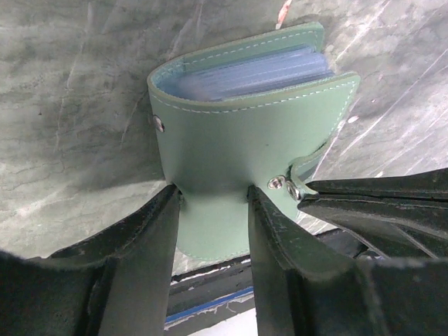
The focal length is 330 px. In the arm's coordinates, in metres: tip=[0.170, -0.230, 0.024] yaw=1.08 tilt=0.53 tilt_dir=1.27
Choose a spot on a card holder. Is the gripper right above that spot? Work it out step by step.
Card holder: at (242, 130)
Where the gripper would land: (214, 191)
Error right in the image ~ 0.006 m
Error up in the image ~ 0.041 m
Image right, in the arm's axes = (cos(yaw), sin(yaw)) = (cos(1.08), sin(1.08)) = (0.471, 0.882)
Image up, in the arm's axes = (-sin(yaw), cos(yaw)) = (-0.882, 0.471)
Move = error right * image right + error up * image up = 0.006 * (0.471, 0.882) + 0.041 * (-0.882, 0.471) = (-0.033, 0.025) m
New position = tip + move = (0.170, -0.230) + (-0.033, 0.025) = (0.137, -0.205) m
Distance to move = sqrt((-0.033)**2 + 0.025**2) = 0.041 m
Lined up (within 0.02 m)? 0.041 >= 0.02, so no
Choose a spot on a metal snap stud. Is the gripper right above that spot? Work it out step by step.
Metal snap stud: at (276, 184)
Where the gripper would land: (214, 191)
Error right in the image ~ 0.024 m
Error up in the image ~ 0.005 m
Image right, in the arm's axes = (cos(yaw), sin(yaw)) = (cos(1.08), sin(1.08)) = (0.471, 0.882)
Image up, in the arm's axes = (-sin(yaw), cos(yaw)) = (-0.882, 0.471)
Move = error right * image right + error up * image up = 0.024 * (0.471, 0.882) + 0.005 * (-0.882, 0.471) = (0.007, 0.024) m
New position = tip + move = (0.170, -0.230) + (0.007, 0.024) = (0.177, -0.206) m
Distance to move = sqrt(0.007**2 + 0.024**2) = 0.025 m
Lined up (within 0.02 m)? 0.025 >= 0.02, so no
